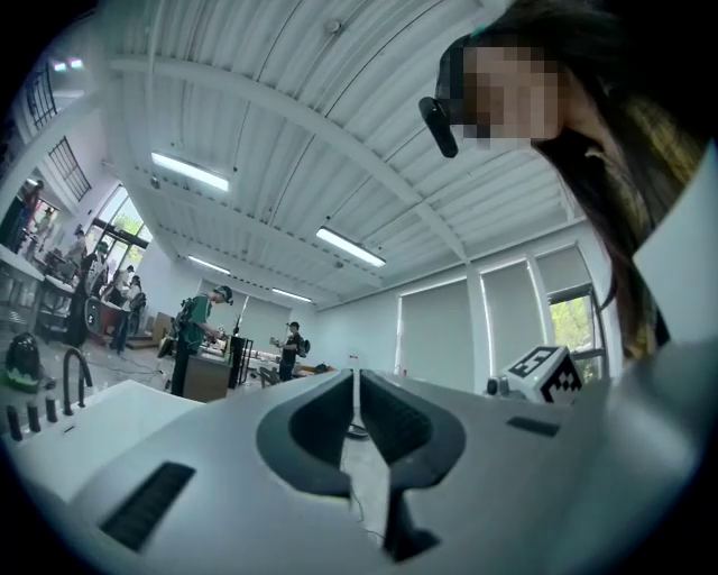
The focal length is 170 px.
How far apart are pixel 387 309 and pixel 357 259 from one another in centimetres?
134.3

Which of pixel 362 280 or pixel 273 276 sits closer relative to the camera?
pixel 362 280

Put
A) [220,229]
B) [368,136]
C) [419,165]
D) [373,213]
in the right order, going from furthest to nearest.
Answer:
1. [220,229]
2. [373,213]
3. [419,165]
4. [368,136]

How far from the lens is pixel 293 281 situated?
4.486m

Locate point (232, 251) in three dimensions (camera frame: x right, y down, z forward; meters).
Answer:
(-2.878, -0.839, 3.405)

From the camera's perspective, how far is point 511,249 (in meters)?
2.068

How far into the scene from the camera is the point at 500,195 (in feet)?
4.928

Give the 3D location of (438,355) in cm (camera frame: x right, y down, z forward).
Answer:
(143.4, 120.1, 266.9)

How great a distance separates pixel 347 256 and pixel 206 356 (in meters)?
2.673

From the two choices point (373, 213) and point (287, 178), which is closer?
point (287, 178)

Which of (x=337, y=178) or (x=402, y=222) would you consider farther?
(x=402, y=222)

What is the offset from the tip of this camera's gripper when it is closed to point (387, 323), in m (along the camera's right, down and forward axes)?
(0.690, 0.770, 3.541)

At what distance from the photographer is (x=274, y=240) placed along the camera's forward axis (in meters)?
2.619

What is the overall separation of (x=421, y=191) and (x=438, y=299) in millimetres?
1982

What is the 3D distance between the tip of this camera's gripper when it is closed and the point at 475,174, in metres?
1.915

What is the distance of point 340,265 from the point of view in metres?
2.869

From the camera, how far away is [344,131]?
3.959 feet

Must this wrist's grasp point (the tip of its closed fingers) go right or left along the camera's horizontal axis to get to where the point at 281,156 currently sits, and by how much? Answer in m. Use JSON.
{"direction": "left", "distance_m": 0.818}

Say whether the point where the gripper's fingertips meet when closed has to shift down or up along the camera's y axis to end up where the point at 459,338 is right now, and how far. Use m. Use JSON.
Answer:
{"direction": "down", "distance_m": 0.806}

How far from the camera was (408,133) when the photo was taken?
1.169m

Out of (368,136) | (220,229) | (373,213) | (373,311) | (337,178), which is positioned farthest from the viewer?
(373,311)

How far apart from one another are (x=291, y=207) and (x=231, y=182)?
0.901 metres

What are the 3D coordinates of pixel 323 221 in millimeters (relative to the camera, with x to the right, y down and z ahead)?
(-483, -974, 2413)

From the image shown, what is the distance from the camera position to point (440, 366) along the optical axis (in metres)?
2.575

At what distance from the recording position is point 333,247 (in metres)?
2.996

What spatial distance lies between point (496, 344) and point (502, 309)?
52.7 centimetres

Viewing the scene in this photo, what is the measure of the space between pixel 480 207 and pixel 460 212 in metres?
0.269
